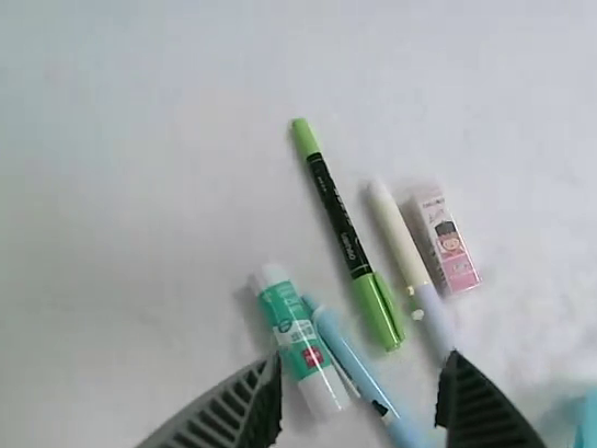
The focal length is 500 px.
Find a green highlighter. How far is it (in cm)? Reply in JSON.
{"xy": [382, 314], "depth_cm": 22.1}
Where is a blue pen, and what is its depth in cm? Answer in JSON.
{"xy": [411, 443], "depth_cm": 22.0}
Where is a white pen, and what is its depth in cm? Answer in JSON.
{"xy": [418, 284], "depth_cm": 22.4}
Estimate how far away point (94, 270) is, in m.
0.24
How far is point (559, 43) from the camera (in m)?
0.24
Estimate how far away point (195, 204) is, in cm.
23.8
